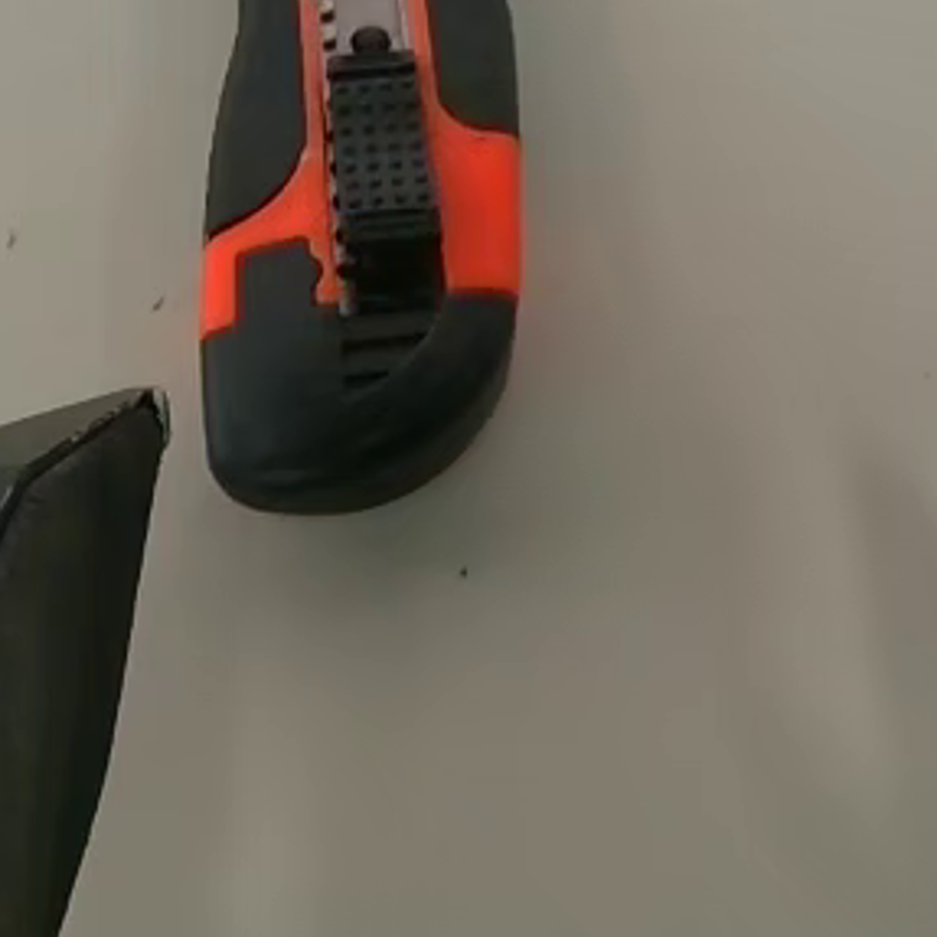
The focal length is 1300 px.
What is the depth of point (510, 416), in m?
0.156
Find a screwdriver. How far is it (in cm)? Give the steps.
Position in the image: (367, 151)
Edges: (233, 47), (514, 61)
Span in the image = √((514 − 233)² + (61 − 47)²) = 281 px
Actual span ≈ 3.4 cm
Depth = focal length × actual span / span in the image = 1300 × 3.4 / 281 = 15.7 cm
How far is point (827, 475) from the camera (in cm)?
15.3
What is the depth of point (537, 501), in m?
0.151
